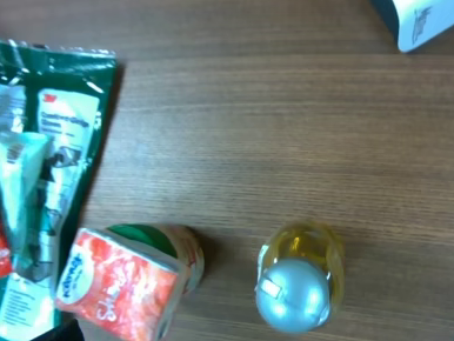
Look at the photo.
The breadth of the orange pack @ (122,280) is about 7.2 cm.
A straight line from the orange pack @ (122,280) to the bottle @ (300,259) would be 12.1 cm long.
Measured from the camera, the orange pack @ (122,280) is 23.0 cm away.
